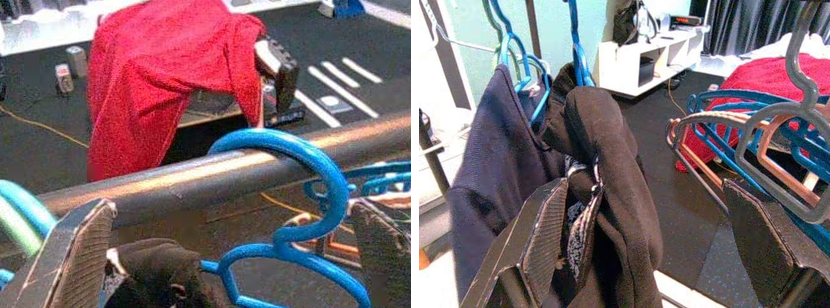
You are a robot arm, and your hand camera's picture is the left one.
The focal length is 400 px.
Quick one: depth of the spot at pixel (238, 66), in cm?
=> Roughly 109.1 cm.
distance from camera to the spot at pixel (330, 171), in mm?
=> Roughly 140 mm.
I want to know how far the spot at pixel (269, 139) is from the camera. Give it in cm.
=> Roughly 14.5 cm.
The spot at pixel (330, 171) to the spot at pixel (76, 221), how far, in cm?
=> Roughly 8.8 cm.
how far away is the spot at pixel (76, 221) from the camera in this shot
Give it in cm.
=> Roughly 9.0 cm.
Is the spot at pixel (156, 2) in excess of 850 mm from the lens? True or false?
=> True.
